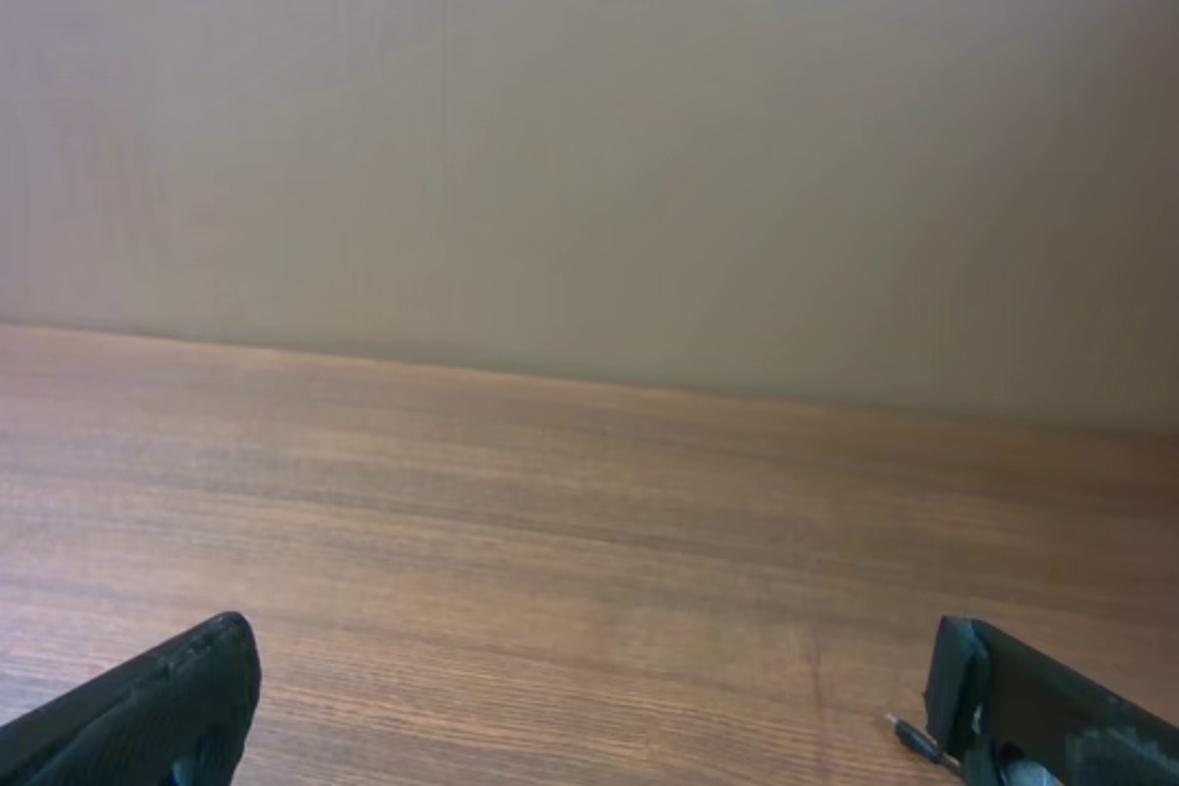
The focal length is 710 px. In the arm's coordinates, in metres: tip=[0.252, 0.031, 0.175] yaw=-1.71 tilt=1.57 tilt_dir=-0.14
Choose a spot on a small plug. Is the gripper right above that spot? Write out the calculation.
Small plug: at (907, 739)
Where the gripper would land: below the picture
Error right in the picture ≈ 0.143 m
Error up in the picture ≈ 0.147 m
Picture right, in the arm's axes = (cos(yaw), sin(yaw)) = (cos(-1.71), sin(-1.71)) = (-0.139, -0.990)
Picture up, in the arm's axes = (-sin(yaw), cos(yaw)) = (0.990, -0.139)
Move = error right × picture right + error up × picture up = 0.143 × (-0.139, -0.990) + 0.147 × (0.990, -0.139) = (0.126, -0.162) m
Target = tip + move = (0.252, 0.031) + (0.126, -0.162) = (0.378, -0.131) m
Distance to move = √(0.126² + (-0.162)²) = 0.205 m
Lined up (within 0.02 m)? 0.205 ≥ 0.02, so no
